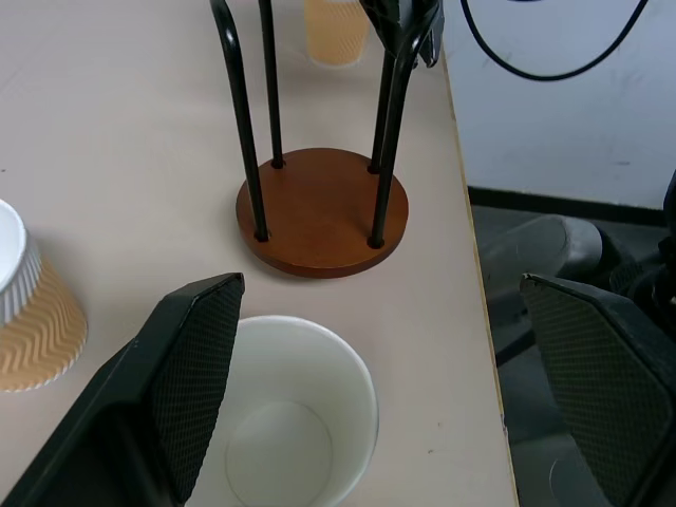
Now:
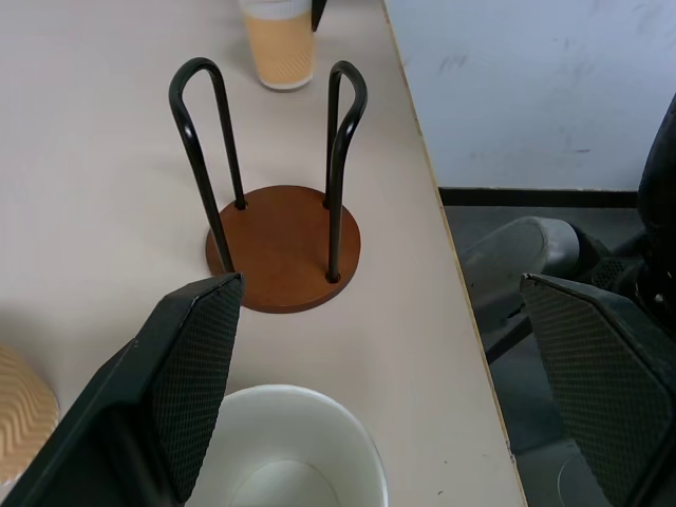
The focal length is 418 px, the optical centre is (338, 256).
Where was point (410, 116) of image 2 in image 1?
[446, 101]
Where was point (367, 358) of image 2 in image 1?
[375, 321]
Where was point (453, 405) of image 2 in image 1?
[454, 374]
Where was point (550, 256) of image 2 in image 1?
[571, 255]
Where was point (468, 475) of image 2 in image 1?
[460, 440]
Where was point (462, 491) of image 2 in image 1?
[451, 454]
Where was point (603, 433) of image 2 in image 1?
on the gripper
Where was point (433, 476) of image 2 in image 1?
[426, 437]
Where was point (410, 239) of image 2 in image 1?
[431, 216]
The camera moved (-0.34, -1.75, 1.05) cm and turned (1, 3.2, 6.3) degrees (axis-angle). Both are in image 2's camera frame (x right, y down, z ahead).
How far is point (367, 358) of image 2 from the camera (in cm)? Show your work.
Same point in image 1: (375, 321)
Lens distortion: small
With the camera's turn undone = (375, 321) rotated by (-1, -3.2, -6.3) degrees = (359, 325)
Shift in y = 325 - 358 = -33 px
Pixels from centre = 325 - 256 = 69 px
Depth = (focal length * move down - pixels from centre * move ahead) / shift = (418 * (-1.75) - 69 * 1.05) / (-33) = (-731.5 - 72.45) / (-33) = -803.95 / (-33) = 24.4 cm
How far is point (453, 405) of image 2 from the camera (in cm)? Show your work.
Same point in image 1: (454, 374)
Lens distortion: small
With the camera's turn undone = (454, 374) rotated by (-1, -3.2, -6.3) degrees = (442, 368)
Shift in y = 368 - 405 = -37 px
Pixels from centre = 368 - 256 = 112 px
Depth = (focal length * move down - pixels from centre * move ahead) / shift = (418 * (-1.75) - 112 * 1.05) / (-37) = (-731.5 - 117.6) / (-37) = -849.1 / (-37) = 22.9 cm
